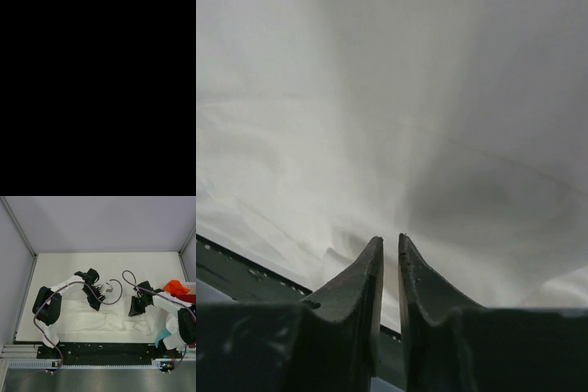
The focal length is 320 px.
Is the white cloth located at (505, 122) on the left or right of the gripper as seen in the photo?
right
How far forward along the gripper's pointing direction does the white cloth located at (505, 122) sit relative to the gripper's fingertips? Give it in inches. Digits only.
0.3
